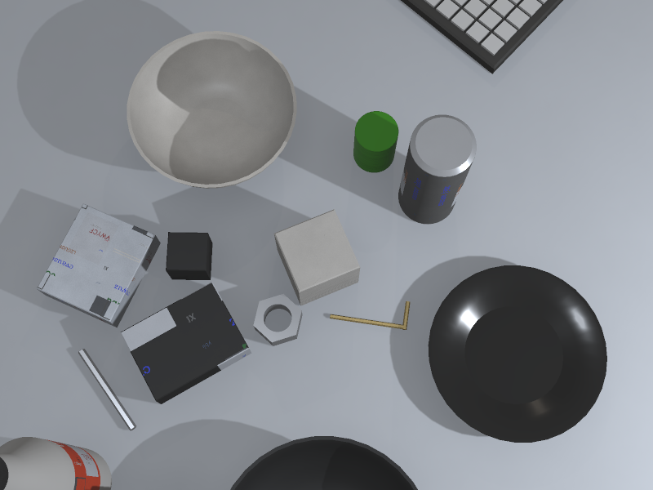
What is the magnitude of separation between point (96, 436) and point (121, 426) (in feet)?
0.07

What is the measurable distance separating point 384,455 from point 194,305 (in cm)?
20.7

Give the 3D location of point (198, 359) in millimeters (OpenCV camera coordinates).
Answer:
(-110, 98, 771)

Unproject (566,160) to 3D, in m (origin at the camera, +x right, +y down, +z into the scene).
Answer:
(0.227, -0.080, 0.849)

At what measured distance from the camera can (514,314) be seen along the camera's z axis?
0.81 m

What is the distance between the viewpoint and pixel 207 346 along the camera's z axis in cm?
77.4

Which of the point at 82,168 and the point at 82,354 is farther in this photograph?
the point at 82,168

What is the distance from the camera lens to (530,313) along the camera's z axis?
80.5 centimetres

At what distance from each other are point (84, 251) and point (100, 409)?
0.14m

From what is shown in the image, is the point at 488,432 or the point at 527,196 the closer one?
the point at 488,432

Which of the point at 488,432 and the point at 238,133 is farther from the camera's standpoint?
the point at 238,133

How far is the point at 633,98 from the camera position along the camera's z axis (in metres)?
0.87

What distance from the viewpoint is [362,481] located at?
29.79 inches

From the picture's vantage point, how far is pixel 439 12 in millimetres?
877

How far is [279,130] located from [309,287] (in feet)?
0.54

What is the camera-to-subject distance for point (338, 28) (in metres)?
0.89

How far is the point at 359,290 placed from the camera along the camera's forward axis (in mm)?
815
